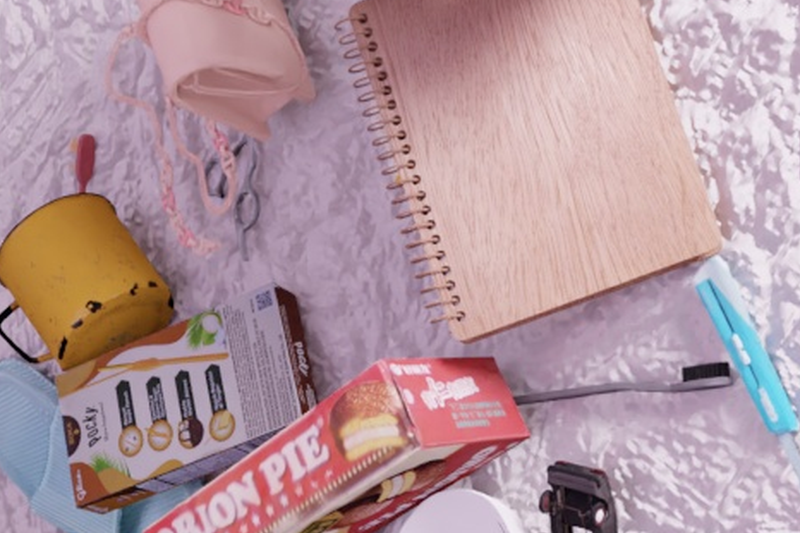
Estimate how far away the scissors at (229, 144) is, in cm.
107.7
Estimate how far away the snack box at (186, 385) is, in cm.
109.1
